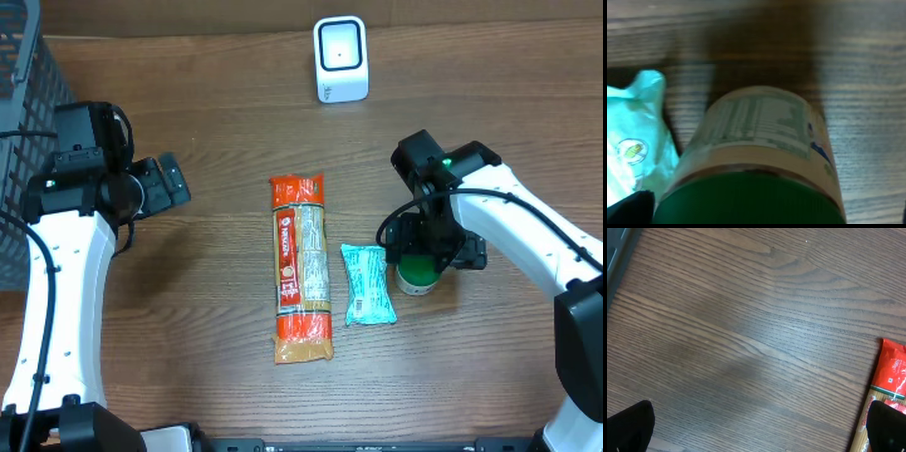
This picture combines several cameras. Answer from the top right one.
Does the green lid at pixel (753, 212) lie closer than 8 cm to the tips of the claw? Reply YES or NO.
YES
